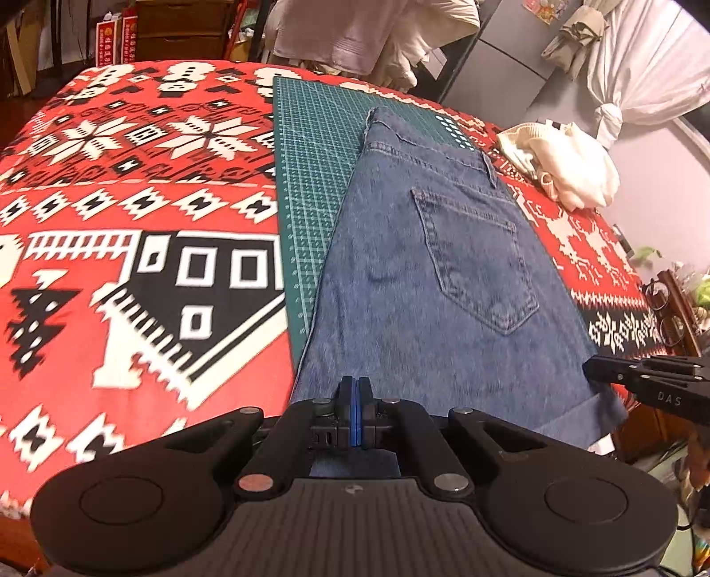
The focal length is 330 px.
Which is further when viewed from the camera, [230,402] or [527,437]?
[230,402]

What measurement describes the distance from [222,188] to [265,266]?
3.23 inches

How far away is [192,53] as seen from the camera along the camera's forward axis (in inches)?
42.38

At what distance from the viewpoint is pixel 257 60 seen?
3.750 ft

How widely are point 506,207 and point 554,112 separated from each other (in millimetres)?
1670

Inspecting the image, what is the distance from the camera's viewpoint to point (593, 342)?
28.3 cm

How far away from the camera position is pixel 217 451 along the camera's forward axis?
6.8 centimetres

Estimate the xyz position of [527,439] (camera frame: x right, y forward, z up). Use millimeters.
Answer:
(46, 74, -34)

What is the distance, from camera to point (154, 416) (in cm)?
13.5

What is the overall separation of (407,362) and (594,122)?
1750 millimetres

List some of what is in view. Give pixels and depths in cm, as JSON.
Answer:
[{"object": "dark green gridded cutting mat", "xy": [310, 147], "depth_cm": 28.8}]

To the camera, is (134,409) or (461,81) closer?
(134,409)

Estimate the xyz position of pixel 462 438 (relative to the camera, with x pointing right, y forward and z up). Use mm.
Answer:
(30, 84, -36)

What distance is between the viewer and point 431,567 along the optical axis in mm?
38

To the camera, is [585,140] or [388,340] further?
[585,140]

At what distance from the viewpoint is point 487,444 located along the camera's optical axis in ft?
0.242

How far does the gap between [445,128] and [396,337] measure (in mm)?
395

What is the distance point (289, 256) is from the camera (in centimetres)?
21.0
